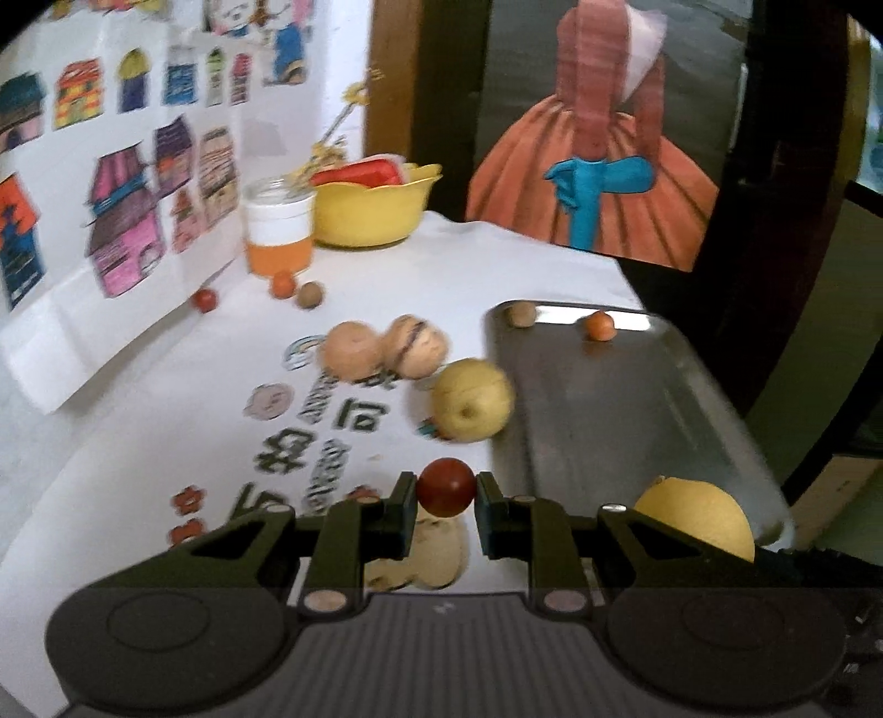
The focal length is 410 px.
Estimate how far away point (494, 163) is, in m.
0.790
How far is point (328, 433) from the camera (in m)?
0.266
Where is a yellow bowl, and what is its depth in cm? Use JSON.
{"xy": [372, 212], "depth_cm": 46.4}
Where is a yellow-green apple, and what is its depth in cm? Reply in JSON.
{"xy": [471, 399], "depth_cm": 24.0}
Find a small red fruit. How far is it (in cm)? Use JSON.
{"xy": [446, 486], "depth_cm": 14.4}
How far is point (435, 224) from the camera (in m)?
0.635
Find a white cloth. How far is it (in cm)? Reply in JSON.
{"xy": [137, 420], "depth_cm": 24.5}
